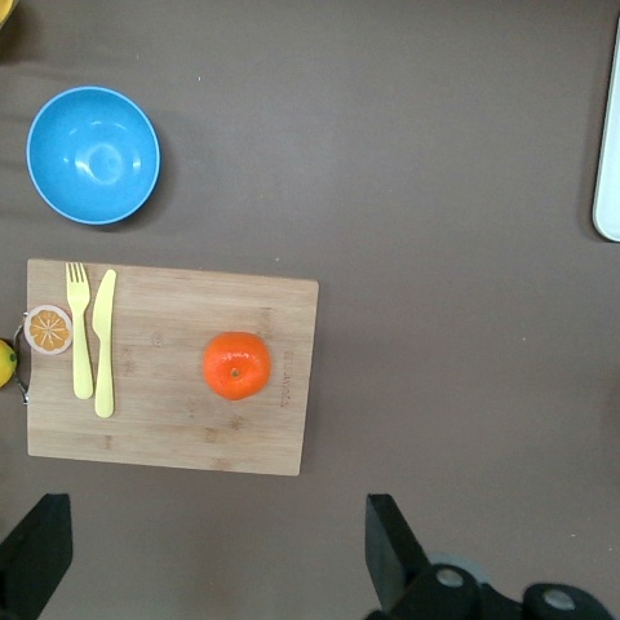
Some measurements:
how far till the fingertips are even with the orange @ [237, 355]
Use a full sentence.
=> The forward distance from the fingertips along the gripper's axis to the orange @ [237, 355] is 35.8 centimeters.
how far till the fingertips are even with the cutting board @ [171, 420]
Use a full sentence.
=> The forward distance from the fingertips along the gripper's axis to the cutting board @ [171, 420] is 42.1 centimeters.
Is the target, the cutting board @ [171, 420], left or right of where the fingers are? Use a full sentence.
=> In the photo, the cutting board @ [171, 420] is found to the left of the gripper.
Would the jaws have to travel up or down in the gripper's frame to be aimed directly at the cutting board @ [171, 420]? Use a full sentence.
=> For pointing at the cutting board @ [171, 420], the required vertical shift in the end effector's frame is down.
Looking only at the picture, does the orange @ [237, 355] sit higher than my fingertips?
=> Yes.
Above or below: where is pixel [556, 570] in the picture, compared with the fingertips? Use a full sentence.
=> Pixel [556, 570] appears below the fingertips in the picture.
